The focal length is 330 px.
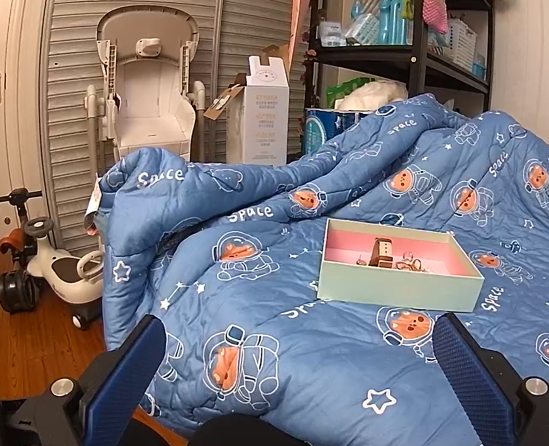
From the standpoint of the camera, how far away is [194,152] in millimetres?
1490

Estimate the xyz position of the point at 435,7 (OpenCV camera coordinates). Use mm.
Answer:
(472, -649, 761)

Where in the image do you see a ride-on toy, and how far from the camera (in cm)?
(49,260), 120.1 cm

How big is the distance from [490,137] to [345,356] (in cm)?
59.2

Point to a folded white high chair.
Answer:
(149, 97)

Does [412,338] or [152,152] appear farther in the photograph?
[152,152]

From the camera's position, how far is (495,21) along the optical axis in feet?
3.802

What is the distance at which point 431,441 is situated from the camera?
0.622 feet

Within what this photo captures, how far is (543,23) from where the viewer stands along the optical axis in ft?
3.130

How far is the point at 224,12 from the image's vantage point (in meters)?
1.514

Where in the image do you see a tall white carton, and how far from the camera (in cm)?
(266, 113), 80.5 cm

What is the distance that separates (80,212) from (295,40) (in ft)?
3.992

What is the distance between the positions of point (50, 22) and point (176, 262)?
140.3cm

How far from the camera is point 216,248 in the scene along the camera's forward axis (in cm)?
44.2

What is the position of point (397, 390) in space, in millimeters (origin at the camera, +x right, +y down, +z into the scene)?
(100, 140, 238)

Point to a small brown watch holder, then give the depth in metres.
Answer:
[381, 252], 0.395 metres

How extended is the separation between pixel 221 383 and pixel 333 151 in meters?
0.565

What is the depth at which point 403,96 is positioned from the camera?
0.988 metres

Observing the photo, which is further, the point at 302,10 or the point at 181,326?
the point at 302,10

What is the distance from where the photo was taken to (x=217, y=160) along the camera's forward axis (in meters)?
1.633

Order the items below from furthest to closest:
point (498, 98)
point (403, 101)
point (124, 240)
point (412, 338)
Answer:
point (498, 98) → point (403, 101) → point (124, 240) → point (412, 338)
